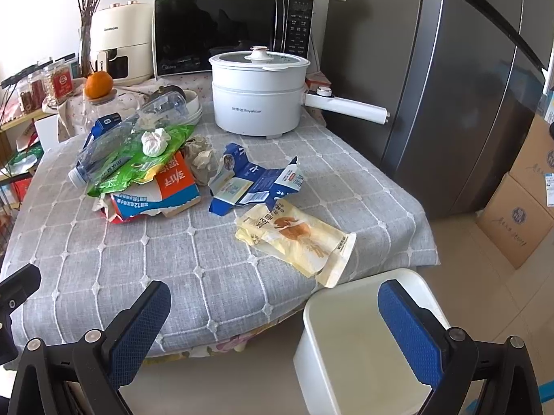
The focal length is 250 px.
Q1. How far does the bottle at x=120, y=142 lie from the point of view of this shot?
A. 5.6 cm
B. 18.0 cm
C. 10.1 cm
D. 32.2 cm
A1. D

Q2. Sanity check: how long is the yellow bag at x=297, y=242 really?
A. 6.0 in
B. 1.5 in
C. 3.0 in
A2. A

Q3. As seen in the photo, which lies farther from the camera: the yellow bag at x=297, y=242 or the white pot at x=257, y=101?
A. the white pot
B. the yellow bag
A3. A

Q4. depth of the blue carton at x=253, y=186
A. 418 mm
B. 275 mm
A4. A

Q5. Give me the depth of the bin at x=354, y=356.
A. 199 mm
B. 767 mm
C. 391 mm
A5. C

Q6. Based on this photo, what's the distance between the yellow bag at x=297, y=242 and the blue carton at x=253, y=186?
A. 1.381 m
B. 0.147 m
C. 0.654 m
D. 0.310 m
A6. B

